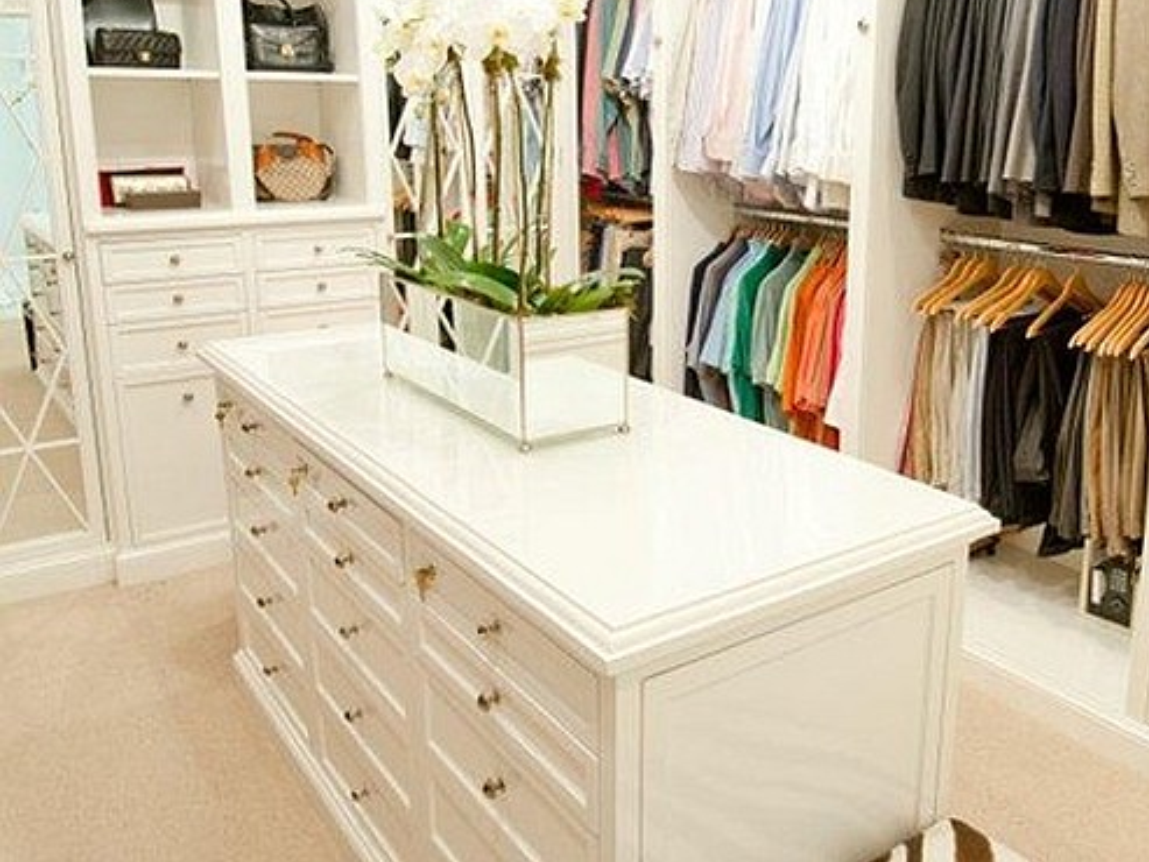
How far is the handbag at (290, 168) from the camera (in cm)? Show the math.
Edges: (253, 168), (337, 168)
Real size ≈ 26.1 cm
Apparent size = 337 − 253 = 84 px
Focal length ≈ 1120 px
Distance = focal length × real size / apparent size = 1120 × 26.1 / 84 = 348.0 cm
